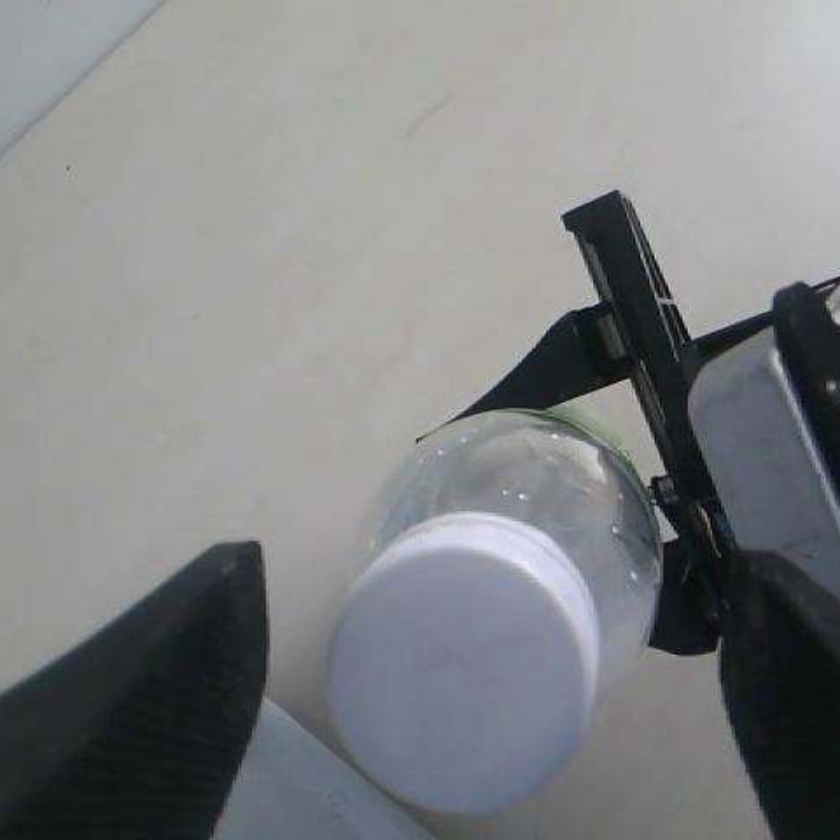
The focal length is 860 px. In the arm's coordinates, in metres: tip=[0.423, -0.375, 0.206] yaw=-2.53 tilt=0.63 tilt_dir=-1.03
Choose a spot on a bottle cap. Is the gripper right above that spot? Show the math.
Bottle cap: pixel (455, 662)
Where the gripper would land: (506, 609)
Offset right in the image ≈ -0.007 m
Offset up in the image ≈ -0.006 m
Image right, in the arm's axes = (cos(yaw), sin(yaw)) = (cos(-2.53), sin(-2.53)) = (-0.819, -0.574)
Image up, in the arm's axes = (-sin(yaw), cos(yaw)) = (0.574, -0.819)
Move = offset right × image right + offset up × image up = -0.007 × (-0.819, -0.574) + (-0.006) × (0.574, -0.819) = (0.002, 0.009) m
Target = tip + move = (0.423, -0.375) + (0.002, 0.009) = (0.425, -0.366) m
Distance to move = √(0.002² + 0.009²) = 0.009 m
Lined up (within 0.02 m)? 0.009 < 0.02, so yes
